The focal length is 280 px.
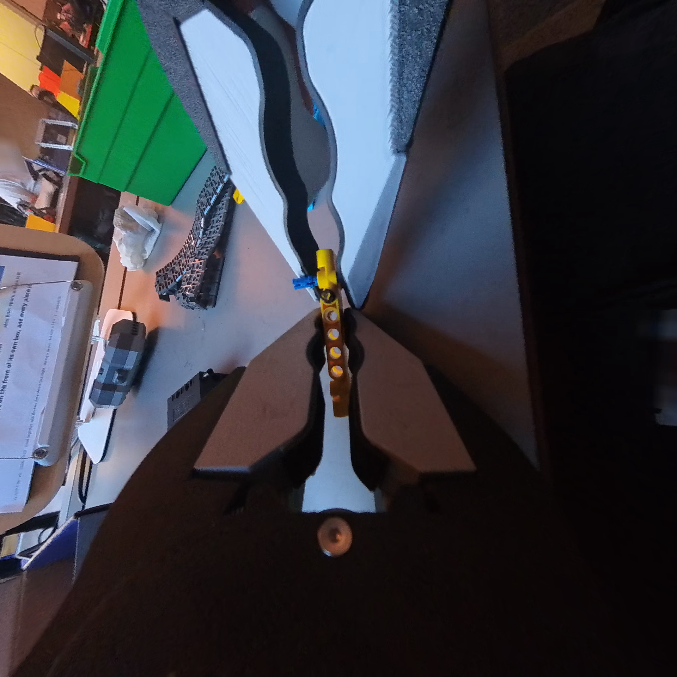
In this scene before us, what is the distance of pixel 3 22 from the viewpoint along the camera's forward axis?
12.627 feet

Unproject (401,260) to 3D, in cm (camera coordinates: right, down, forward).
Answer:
(3.1, -3.8, 13.9)

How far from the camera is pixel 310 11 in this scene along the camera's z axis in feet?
0.24

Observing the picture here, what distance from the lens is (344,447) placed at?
0.470ft

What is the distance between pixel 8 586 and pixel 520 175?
0.62 meters

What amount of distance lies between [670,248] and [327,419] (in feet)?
0.56

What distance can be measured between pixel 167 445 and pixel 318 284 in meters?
0.08

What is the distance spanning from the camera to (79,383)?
1.113 ft

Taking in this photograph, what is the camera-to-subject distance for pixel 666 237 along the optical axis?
12.3 cm

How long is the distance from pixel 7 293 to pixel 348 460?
0.45 m

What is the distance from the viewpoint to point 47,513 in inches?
40.26

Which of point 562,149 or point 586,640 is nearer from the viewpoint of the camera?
point 586,640

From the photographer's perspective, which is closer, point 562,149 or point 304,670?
point 304,670

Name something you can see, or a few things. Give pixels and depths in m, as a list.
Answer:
- blue pin [302, 282]: 0.123 m
- crumpled plastic bag [133, 234]: 0.401 m
- printed sheet [29, 348]: 0.324 m
- yellow connector [325, 263]: 0.120 m
- grey motor block [117, 366]: 0.326 m
- green bin [135, 121]: 0.290 m

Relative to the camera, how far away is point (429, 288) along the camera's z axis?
4.99 inches

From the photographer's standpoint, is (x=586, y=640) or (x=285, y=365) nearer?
(x=586, y=640)

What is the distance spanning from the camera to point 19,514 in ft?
0.96

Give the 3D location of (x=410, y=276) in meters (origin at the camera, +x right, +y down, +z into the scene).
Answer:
(0.034, -0.029, 0.134)
